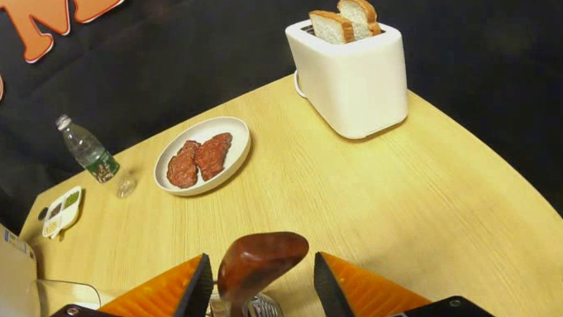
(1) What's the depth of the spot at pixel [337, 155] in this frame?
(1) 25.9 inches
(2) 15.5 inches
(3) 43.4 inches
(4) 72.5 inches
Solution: 2
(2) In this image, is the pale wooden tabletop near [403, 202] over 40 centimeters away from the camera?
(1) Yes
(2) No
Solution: 2
